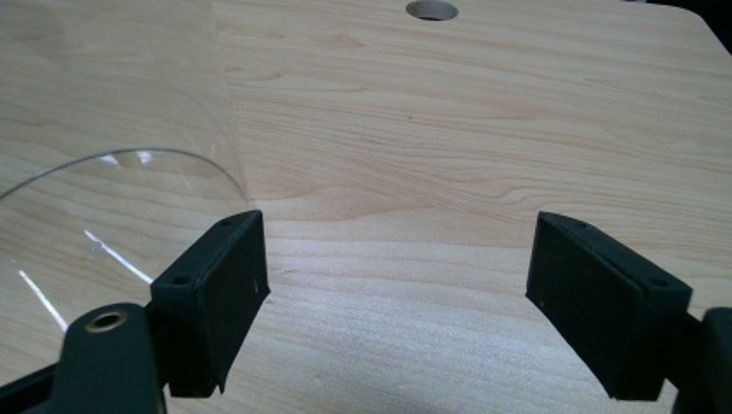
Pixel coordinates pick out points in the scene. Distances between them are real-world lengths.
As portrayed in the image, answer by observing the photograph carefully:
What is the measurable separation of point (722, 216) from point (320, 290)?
0.210m

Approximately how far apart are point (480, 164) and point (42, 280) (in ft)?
0.721

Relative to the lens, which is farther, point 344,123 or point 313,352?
point 344,123

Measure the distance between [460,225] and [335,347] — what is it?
84mm

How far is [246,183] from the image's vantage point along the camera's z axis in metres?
0.201

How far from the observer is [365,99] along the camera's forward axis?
0.831 feet

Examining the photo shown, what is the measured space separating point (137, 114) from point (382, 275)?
19.1 cm

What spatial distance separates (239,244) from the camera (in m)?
0.083

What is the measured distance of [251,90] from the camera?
25.8cm

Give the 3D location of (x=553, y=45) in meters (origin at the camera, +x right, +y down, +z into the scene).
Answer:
(0.156, -0.134, 0.310)

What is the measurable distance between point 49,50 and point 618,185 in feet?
1.337

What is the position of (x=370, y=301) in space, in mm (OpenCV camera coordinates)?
(2, 40, 159)

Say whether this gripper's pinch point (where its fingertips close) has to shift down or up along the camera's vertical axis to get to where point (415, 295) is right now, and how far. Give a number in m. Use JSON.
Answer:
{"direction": "down", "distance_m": 0.032}

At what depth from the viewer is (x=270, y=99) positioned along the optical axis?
0.252 metres

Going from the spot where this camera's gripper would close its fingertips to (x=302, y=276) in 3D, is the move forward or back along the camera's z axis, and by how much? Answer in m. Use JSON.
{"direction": "forward", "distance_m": 0.053}

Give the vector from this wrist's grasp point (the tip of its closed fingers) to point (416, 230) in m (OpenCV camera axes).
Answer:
(0.016, 0.005, 0.071)

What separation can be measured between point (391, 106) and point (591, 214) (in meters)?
0.135

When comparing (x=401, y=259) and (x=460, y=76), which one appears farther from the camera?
(x=460, y=76)

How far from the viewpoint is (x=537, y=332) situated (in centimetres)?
15.2

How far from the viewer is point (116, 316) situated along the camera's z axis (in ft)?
0.207

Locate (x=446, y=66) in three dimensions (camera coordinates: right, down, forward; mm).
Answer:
(61, -107, 284)

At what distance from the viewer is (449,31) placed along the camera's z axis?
321 mm

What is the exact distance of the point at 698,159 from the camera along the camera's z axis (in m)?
0.222

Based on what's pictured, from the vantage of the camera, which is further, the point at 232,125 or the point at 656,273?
the point at 232,125

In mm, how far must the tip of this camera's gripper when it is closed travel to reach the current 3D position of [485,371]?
73

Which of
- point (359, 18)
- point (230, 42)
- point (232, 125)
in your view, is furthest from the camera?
point (359, 18)

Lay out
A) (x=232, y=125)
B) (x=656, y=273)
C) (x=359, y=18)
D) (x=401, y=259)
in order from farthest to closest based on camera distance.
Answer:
(x=359, y=18) > (x=232, y=125) > (x=401, y=259) > (x=656, y=273)
